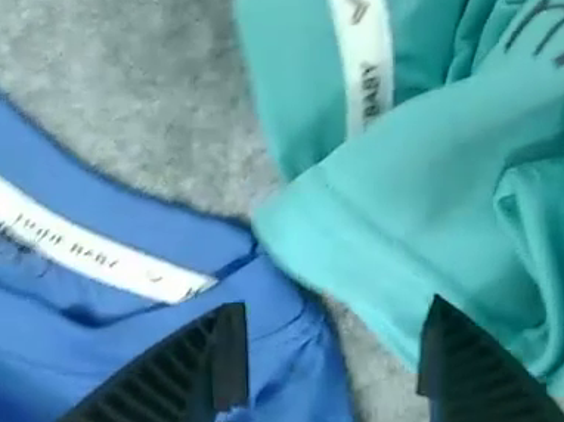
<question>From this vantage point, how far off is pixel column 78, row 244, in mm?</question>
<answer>173 mm</answer>
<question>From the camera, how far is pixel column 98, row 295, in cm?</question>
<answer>18.0 cm</answer>
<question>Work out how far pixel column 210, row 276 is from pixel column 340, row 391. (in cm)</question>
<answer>5.0 cm</answer>
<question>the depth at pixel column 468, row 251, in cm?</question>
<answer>13.9 cm</answer>
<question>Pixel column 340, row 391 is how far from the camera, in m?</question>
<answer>0.188 m</answer>
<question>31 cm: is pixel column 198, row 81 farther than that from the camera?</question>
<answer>no</answer>
